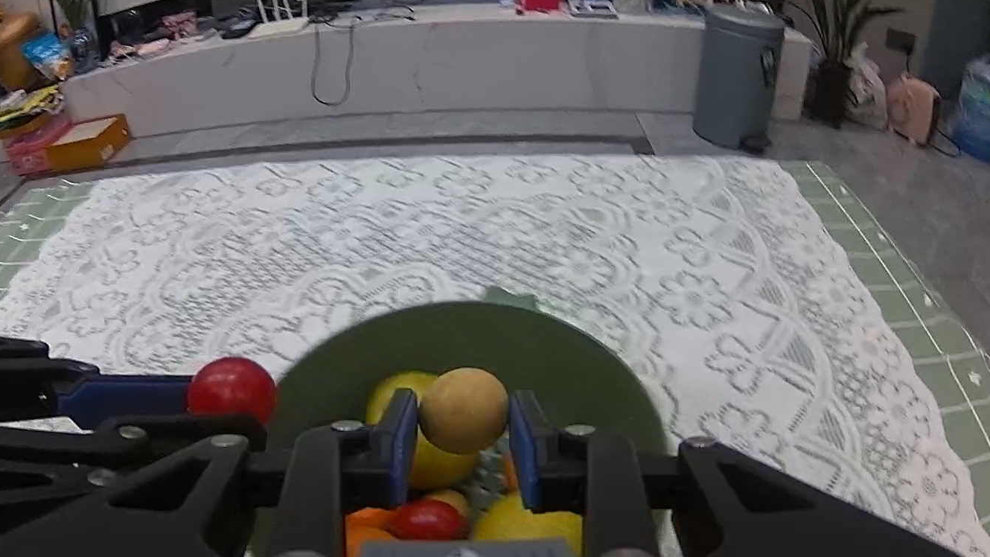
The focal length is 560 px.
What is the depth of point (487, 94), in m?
1.72
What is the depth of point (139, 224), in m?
0.56
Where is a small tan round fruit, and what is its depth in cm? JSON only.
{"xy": [463, 407], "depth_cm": 14.1}
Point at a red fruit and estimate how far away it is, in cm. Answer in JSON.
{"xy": [231, 383], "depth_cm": 16.1}
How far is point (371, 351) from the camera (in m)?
0.30
